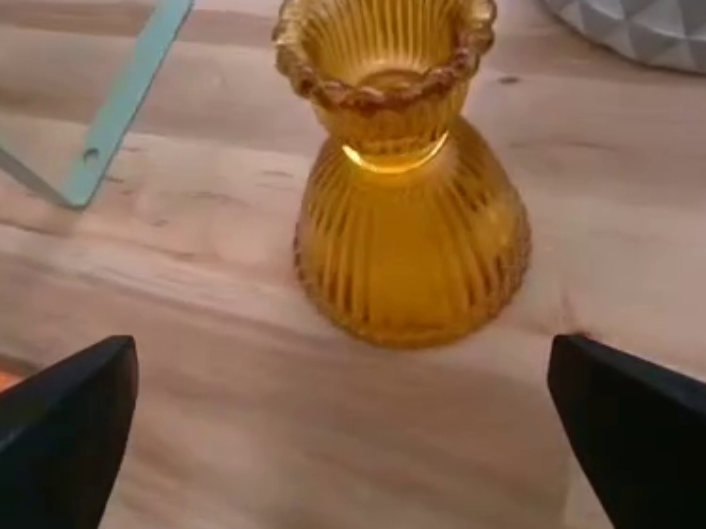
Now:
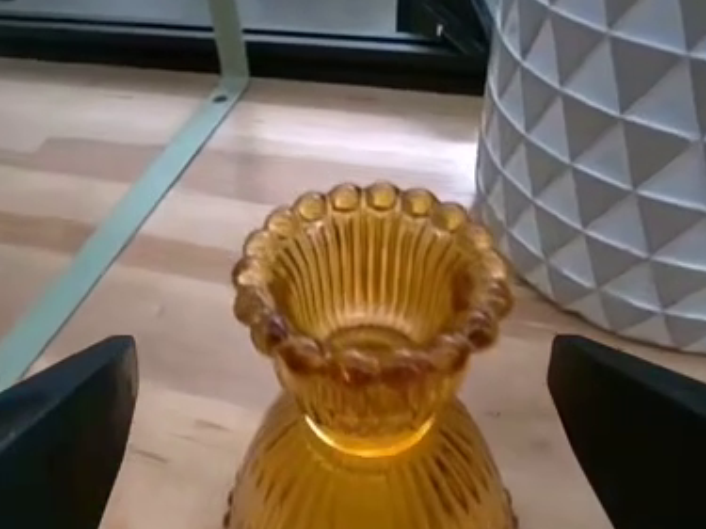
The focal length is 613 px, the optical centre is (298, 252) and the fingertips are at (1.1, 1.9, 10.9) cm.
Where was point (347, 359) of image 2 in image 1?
[361, 93]
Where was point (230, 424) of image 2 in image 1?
[292, 171]
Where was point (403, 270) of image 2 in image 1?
[415, 19]
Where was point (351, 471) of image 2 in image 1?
[379, 187]
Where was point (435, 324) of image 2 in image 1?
[438, 64]
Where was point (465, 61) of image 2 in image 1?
out of view
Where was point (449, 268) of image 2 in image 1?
[449, 13]
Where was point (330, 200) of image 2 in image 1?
out of view
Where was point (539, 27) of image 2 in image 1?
out of view
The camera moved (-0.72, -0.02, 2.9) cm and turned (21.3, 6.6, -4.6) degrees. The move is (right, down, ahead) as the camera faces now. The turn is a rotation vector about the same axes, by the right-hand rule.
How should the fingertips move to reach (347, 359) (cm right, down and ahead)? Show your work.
In image 1: (361, 93)
Lens distortion: small
With the camera's turn undone = (361, 93) rotated by (-21.3, -6.6, 4.6) degrees = (292, 327)
Shift in x = 292 - 347 = -55 px
Pixels from centre = 292 - 298 = -6 px
Depth = (focal length * move right - pixels from centre * move ahead) / shift = (613 * (-0.72) - (-6) * 2.9) / (-55) = (-441.36 - (-17.4)) / (-55) = -423.96 / (-55) = 7.7 cm
Right of the camera = (x - centre x) * depth / focal length = (347 - 298) * 7.7 / 613 = 0.6 cm
Down from the camera = (y - centre y) * depth / focal length = (359 - 252) * 7.7 / 613 = 1.3 cm
From the fingertips = (right, down, depth) - fingertips = (0.6, 1.3, 7.7) - (1.1, 1.9, 10.9) = (-0.5, -0.6, -3.2) cm
Would the fingertips close on that exact spot? maybe
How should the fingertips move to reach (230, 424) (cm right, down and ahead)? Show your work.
In image 1: (292, 171)
Lens distortion: small
With the camera's turn undone = (292, 171) rotated by (-21.3, -6.6, 4.6) degrees = (217, 399)
Shift in y = 399 - 424 = -25 px
Pixels from centre = 399 - 252 = 147 px
Depth = (focal length * move down - pixels from centre * move ahead) / shift = (613 * (-0.02) - 147 * 2.9) / (-25) = (-12.26 - 426.3) / (-25) = -438.56 / (-25) = 17.5 cm
Right of the camera = (x - centre x) * depth / focal length = (230 - 298) * 17.5 / 613 = -1.9 cm
Down from the camera = (y - centre y) * depth / focal length = (424 - 252) * 17.5 / 613 = 4.9 cm
From the fingertips = (right, down, depth) - fingertips = (-1.9, 4.9, 17.5) - (1.1, 1.9, 10.9) = (-3.0, 3.0, 6.6) cm
Would the fingertips close on that exact spot? no
